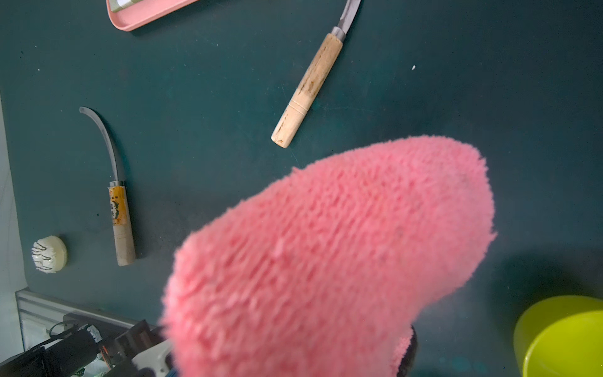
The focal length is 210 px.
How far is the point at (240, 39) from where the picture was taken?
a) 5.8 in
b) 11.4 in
b
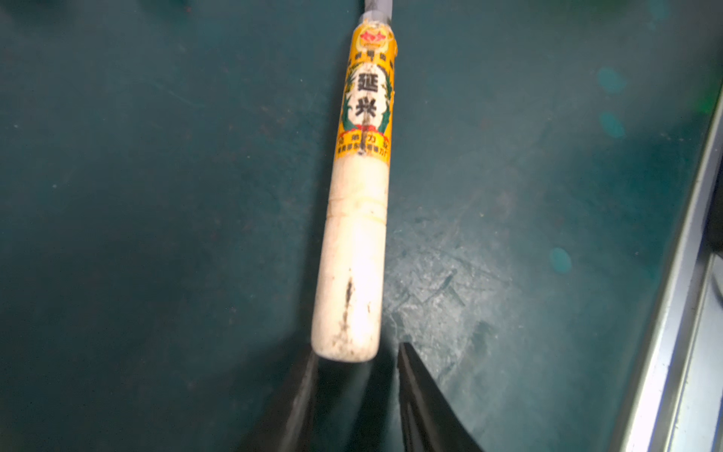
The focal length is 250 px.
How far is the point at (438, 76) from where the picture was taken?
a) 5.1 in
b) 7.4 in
a
